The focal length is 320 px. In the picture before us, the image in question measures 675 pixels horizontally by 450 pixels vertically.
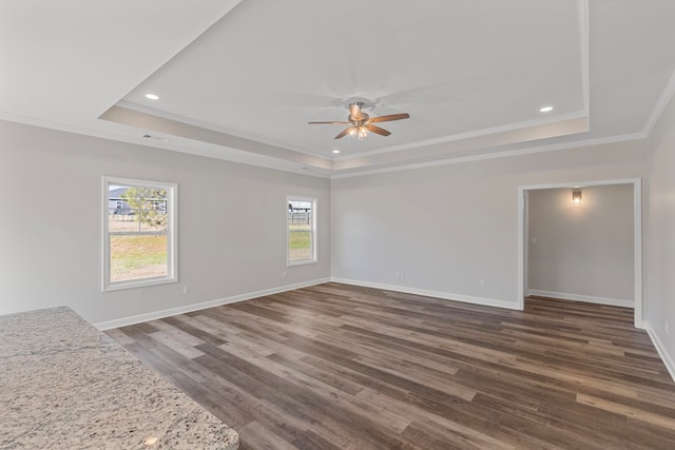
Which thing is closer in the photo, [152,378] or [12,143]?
[152,378]

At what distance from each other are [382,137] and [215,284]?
154 inches

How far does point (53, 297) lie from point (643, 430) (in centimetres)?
606

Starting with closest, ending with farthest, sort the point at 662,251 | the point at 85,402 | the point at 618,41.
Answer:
the point at 85,402
the point at 618,41
the point at 662,251

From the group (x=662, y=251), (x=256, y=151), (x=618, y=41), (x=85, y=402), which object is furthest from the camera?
(x=256, y=151)

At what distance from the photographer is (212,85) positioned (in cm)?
339

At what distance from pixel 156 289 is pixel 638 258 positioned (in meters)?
7.06

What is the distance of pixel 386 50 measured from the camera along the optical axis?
8.93 ft

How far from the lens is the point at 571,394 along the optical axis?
2715 millimetres

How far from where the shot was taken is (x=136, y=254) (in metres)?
4.86

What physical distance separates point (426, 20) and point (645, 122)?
11.7 feet

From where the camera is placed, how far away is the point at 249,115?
4.31 metres

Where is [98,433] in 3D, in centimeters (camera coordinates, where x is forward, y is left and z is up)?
(74, 56, -49)

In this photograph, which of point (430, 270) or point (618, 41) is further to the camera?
point (430, 270)

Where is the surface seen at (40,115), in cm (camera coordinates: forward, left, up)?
(368, 346, 128)

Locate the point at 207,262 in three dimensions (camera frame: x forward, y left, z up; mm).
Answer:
(5559, 2296, -669)

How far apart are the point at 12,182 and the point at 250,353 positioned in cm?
346

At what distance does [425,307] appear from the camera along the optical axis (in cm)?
554

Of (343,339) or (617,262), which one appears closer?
(343,339)

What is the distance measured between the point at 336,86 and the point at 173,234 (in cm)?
356

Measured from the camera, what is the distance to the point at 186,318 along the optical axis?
4902 millimetres

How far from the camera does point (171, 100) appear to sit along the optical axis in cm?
378

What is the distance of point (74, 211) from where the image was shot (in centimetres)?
416
